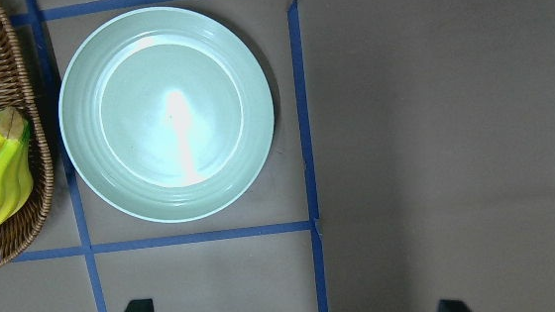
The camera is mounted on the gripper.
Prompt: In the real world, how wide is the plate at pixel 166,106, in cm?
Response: 19.6

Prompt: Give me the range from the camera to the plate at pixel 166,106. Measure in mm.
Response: 435

